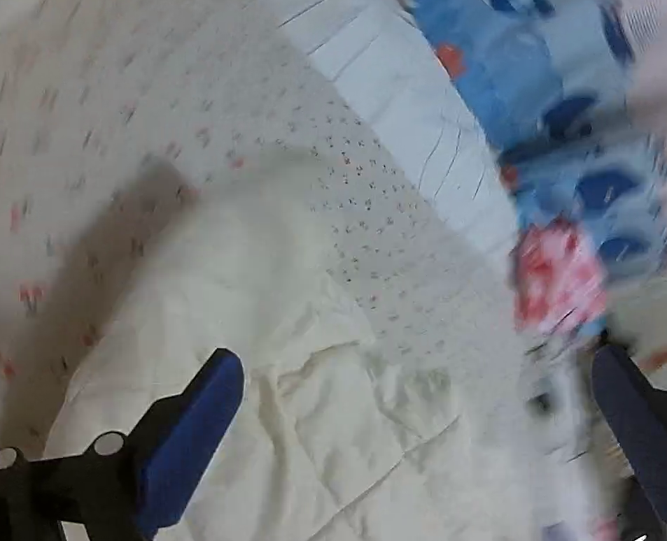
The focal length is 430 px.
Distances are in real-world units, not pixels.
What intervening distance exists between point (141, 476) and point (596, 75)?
1.240 metres

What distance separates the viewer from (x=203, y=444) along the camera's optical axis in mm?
97

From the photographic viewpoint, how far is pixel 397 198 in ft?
2.130

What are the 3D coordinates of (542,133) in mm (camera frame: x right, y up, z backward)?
(594, 397, -1101)

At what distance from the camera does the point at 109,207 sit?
25.3cm

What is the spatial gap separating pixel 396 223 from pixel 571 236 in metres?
0.842

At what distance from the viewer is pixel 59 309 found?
0.207 m

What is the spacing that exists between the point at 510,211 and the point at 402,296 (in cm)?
63.0

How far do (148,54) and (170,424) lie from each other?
32.2cm

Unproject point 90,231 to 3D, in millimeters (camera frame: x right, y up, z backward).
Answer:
(-152, 20, -237)

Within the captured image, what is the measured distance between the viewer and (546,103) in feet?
3.327

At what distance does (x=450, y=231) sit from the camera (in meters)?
0.799

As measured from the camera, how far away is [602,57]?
862 millimetres

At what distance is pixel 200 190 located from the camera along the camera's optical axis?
1.065 feet

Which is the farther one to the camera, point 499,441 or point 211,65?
point 499,441

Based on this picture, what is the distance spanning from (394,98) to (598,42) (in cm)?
63.1

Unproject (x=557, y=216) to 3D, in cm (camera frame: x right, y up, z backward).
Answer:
(67.5, 16.0, -118.1)

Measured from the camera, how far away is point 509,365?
835 mm

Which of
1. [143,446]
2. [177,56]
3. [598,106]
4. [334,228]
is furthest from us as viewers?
[598,106]

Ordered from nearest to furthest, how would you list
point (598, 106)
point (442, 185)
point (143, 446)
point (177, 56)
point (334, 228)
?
point (143, 446), point (177, 56), point (334, 228), point (442, 185), point (598, 106)

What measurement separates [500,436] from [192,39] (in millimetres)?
728

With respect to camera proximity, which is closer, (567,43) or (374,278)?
(374,278)

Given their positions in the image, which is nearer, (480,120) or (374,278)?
(374,278)
